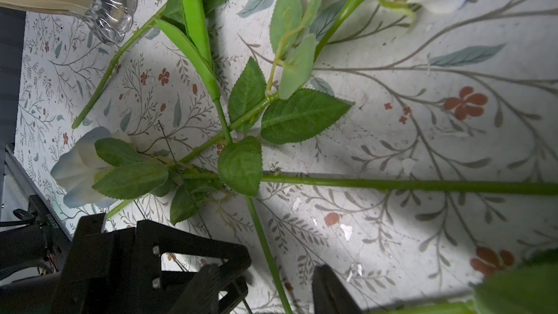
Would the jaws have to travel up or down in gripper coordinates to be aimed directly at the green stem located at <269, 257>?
Down.
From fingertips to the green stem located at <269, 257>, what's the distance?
80 mm.
